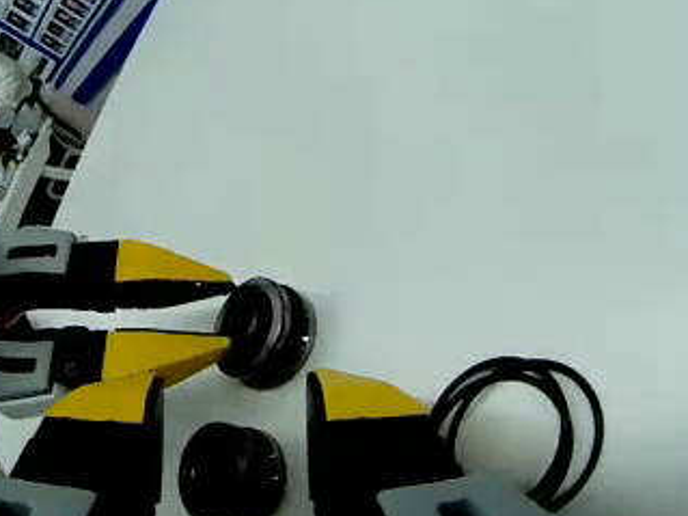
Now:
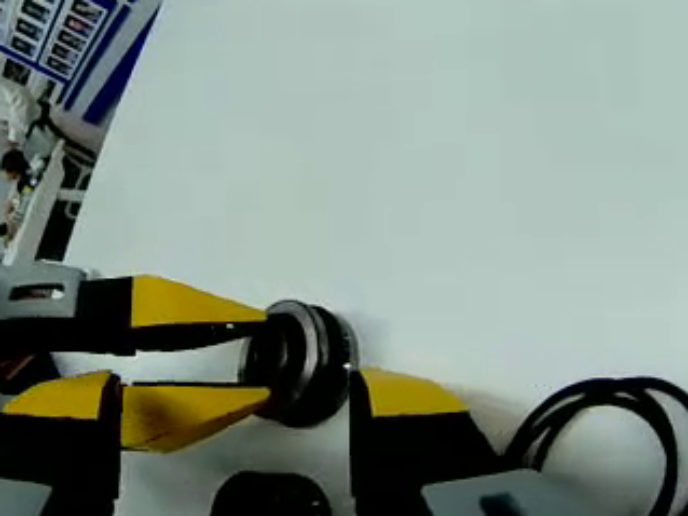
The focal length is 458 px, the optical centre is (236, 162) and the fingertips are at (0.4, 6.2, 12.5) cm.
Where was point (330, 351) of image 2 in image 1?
[292, 323]
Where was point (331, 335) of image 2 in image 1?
[294, 311]
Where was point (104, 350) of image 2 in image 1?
[88, 307]
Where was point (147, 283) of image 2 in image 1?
[131, 247]
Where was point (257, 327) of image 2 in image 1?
[226, 287]
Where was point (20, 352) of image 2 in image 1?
[18, 312]
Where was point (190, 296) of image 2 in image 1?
[169, 259]
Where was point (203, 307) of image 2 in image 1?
[179, 268]
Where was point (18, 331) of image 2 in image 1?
[14, 286]
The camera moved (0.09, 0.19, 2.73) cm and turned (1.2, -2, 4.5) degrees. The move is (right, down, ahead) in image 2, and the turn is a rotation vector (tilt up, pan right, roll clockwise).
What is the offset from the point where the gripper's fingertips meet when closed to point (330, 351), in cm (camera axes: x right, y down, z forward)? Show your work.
In image 1: (292, 323)
Lens distortion: too large to triangulate
Estimated depth ≈ 12.7 cm
Right of the camera ≈ 2.8 cm
Down from the camera ≈ 5.6 cm
Offset = (right, down, depth) - fingertips = (2.8, 5.6, 12.7) - (0.4, 6.2, 12.5) = (2.4, -0.6, 0.2) cm
Between the fingers? maybe
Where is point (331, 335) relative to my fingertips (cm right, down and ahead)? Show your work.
In image 1: (294, 311)
Lens distortion: too large to triangulate
Estimated depth ≈ 13.1 cm
Right of the camera ≈ 2.9 cm
Down from the camera ≈ 5.3 cm
Offset = (right, down, depth) - fingertips = (2.9, 5.3, 13.1) - (0.4, 6.2, 12.5) = (2.5, -0.9, 0.6) cm
Between the fingers? maybe
